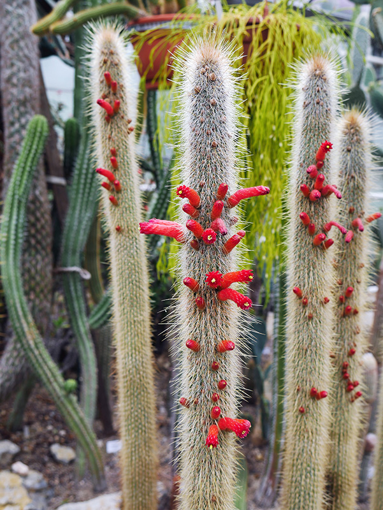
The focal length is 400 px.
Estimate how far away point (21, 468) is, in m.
1.729
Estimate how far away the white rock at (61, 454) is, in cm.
192.4
